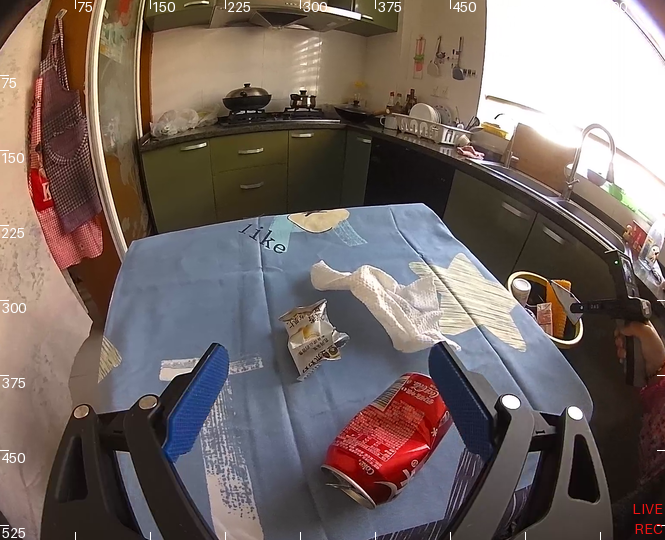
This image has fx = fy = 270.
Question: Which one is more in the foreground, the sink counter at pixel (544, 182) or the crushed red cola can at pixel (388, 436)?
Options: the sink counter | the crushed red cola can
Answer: the crushed red cola can

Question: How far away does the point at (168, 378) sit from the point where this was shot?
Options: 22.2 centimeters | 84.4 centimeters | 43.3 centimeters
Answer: 22.2 centimeters

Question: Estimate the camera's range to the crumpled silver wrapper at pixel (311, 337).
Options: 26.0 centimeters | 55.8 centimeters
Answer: 26.0 centimeters

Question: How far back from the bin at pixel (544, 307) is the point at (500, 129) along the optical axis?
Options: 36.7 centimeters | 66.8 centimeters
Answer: 66.8 centimeters

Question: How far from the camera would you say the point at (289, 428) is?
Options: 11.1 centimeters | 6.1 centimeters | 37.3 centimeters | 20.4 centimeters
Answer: 20.4 centimeters

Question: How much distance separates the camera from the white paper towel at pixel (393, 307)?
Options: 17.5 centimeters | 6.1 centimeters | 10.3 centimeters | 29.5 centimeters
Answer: 29.5 centimeters

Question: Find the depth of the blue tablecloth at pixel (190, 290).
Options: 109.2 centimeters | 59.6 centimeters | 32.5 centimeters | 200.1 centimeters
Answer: 32.5 centimeters

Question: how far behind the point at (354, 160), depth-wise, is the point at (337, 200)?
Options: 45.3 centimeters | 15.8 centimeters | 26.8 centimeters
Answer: 26.8 centimeters

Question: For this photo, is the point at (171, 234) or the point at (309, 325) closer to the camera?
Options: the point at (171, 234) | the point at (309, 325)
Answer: the point at (309, 325)

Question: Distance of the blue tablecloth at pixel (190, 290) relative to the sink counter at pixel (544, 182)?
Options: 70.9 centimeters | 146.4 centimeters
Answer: 146.4 centimeters

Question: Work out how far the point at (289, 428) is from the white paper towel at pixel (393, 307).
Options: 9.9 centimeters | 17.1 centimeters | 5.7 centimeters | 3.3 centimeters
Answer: 17.1 centimeters

